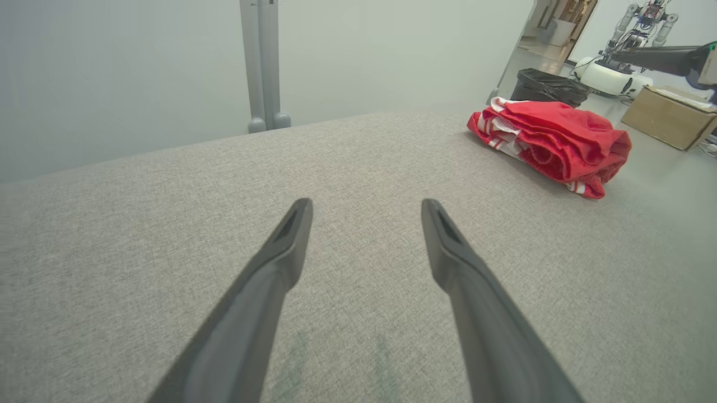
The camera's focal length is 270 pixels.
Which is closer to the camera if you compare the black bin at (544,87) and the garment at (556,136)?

The garment

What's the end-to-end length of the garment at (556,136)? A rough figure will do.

7 inches

